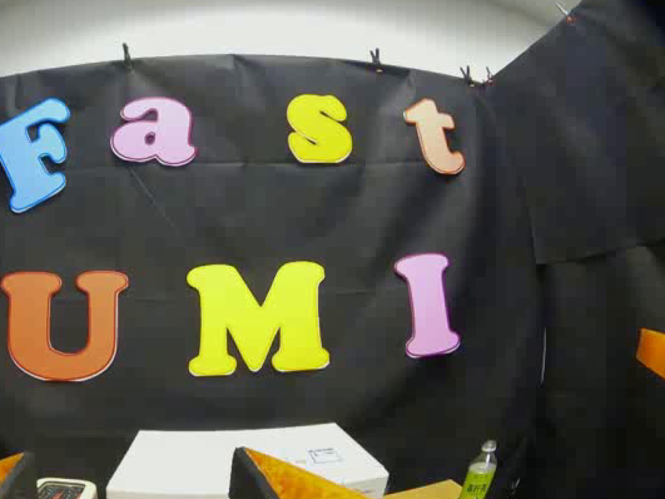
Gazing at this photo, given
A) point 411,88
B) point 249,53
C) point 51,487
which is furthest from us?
point 411,88

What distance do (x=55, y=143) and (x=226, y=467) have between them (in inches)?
38.65

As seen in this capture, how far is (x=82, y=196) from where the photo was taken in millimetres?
851

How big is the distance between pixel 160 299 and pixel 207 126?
0.549 meters

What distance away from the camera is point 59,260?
789mm

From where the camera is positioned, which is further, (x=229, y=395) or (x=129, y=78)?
(x=129, y=78)

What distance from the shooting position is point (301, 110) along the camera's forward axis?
1.119 metres

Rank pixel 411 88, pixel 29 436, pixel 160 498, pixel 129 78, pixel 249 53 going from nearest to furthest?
pixel 160 498, pixel 29 436, pixel 129 78, pixel 249 53, pixel 411 88

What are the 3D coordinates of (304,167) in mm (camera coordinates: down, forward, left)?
(-251, 1087, 64)

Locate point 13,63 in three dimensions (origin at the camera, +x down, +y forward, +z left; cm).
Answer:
(-109.8, 127.0, 134.6)

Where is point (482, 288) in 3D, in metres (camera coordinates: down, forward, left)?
(0.114, 1.151, -0.468)

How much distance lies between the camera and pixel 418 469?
0.990 meters

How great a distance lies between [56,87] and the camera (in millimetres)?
887

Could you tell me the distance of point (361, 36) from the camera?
144.8 cm

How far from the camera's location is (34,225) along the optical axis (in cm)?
78.3

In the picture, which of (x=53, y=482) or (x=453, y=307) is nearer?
(x=53, y=482)

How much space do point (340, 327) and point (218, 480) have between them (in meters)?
0.576

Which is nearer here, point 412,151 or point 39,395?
point 39,395

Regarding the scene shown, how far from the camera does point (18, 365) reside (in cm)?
67.4

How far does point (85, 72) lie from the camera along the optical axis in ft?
3.060

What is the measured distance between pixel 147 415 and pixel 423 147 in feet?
3.771

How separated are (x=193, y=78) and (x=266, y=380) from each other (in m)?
0.959

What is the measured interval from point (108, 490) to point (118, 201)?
0.769 metres
